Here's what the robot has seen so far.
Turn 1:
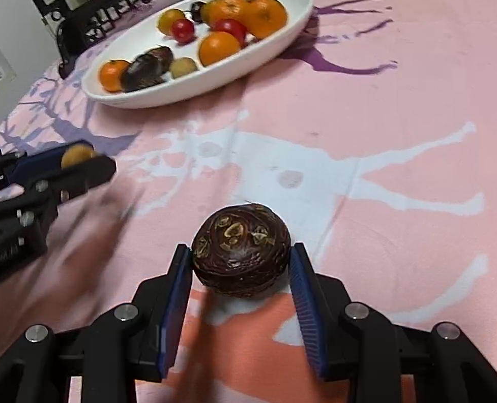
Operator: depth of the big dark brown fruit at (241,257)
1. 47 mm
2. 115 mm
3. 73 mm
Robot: 2.
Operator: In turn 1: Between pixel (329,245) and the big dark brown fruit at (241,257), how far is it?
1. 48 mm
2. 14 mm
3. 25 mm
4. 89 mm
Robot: 1.
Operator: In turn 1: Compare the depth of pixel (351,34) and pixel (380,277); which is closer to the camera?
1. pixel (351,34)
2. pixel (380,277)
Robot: 2.
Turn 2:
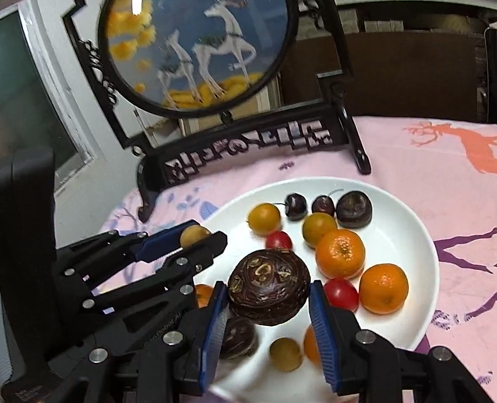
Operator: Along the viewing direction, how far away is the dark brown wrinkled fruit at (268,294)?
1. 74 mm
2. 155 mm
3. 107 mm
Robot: 3.
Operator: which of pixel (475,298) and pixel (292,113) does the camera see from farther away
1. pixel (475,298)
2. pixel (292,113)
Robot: 2.
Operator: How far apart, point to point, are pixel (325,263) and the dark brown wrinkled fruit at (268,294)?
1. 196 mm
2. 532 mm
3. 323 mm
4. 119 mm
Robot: 4.
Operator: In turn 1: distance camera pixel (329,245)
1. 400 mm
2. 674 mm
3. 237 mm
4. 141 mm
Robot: 4.
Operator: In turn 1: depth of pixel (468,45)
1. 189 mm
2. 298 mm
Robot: 1.
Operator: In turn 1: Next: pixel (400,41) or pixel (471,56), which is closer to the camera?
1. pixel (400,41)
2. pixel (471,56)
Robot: 2.
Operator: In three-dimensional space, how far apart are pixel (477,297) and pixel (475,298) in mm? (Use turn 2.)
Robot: 2 mm
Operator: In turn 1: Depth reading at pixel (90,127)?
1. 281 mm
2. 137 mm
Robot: 1.
